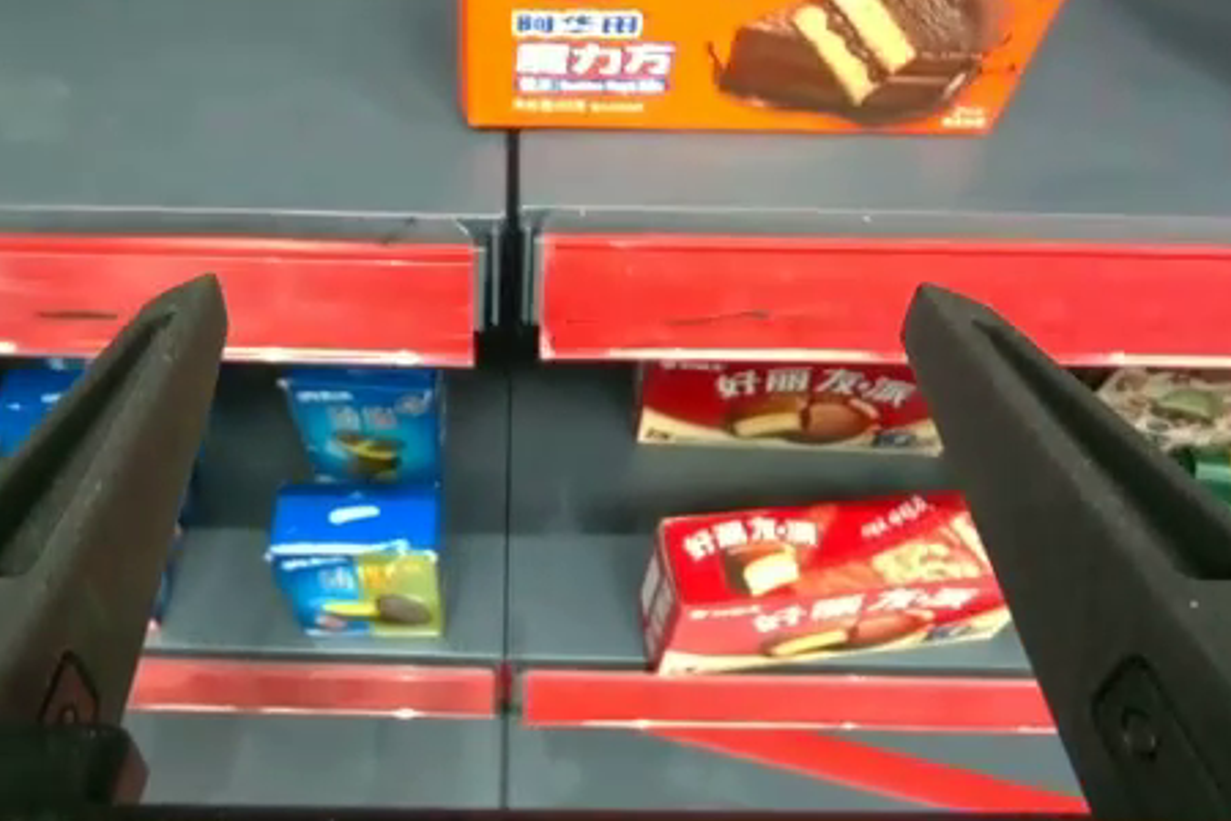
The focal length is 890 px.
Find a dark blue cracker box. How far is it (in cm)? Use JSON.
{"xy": [356, 532], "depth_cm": 50.1}
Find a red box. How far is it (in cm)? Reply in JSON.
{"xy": [781, 584], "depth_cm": 49.9}
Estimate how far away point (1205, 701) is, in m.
0.07
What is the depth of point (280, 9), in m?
0.34
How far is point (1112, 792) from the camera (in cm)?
8.1
